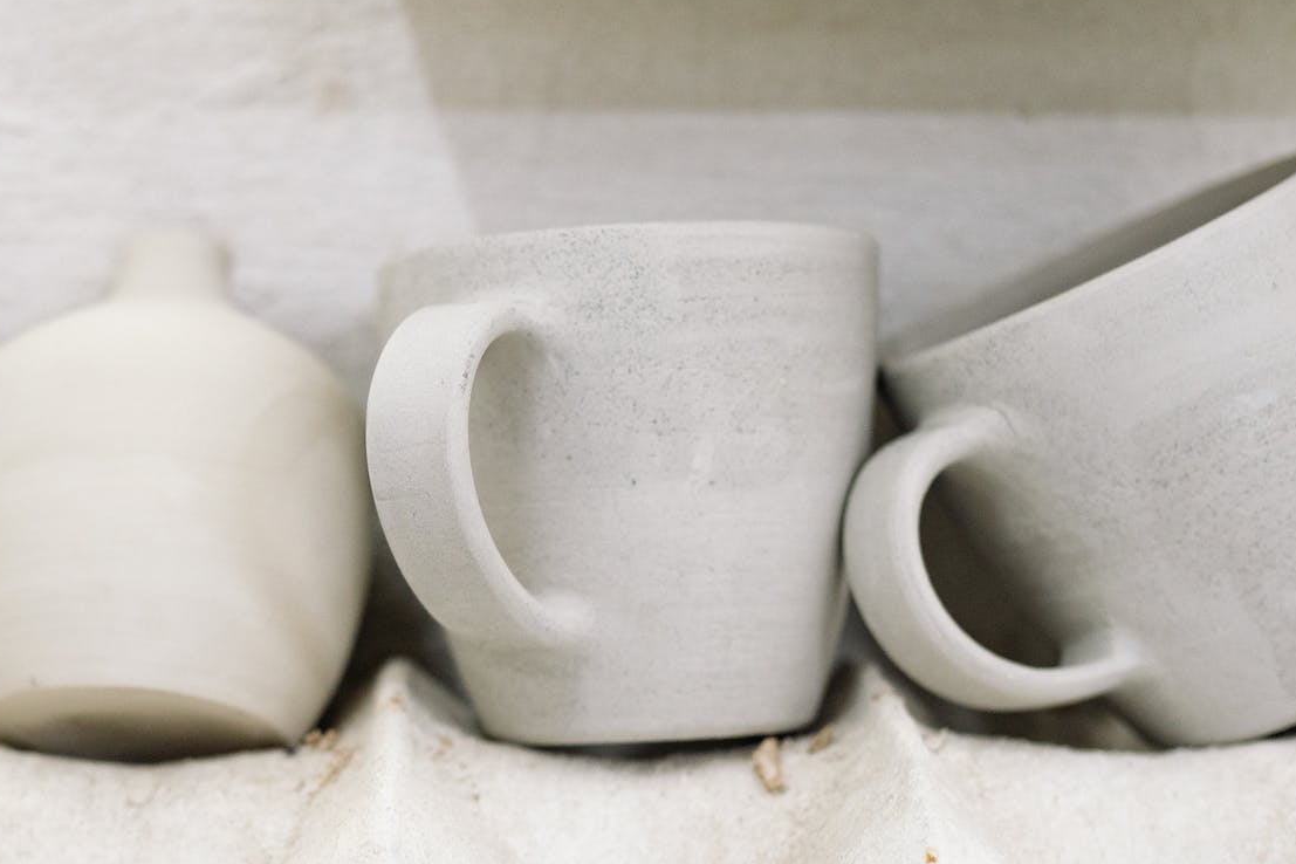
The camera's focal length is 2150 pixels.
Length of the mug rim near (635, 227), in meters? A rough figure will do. Around 0.09 meters
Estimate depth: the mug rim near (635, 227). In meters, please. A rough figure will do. Around 0.37 meters
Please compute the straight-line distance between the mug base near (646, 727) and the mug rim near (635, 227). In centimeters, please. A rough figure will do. Around 9 centimeters
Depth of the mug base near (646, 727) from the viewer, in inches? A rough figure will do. Around 16 inches
